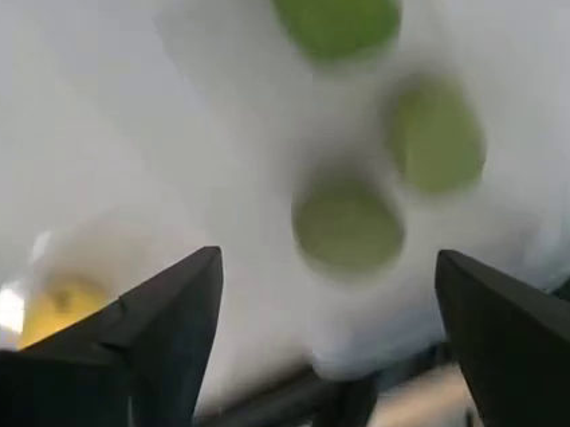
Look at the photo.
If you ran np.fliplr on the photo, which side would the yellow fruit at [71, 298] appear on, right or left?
right
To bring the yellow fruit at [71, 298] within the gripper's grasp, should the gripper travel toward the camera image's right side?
no
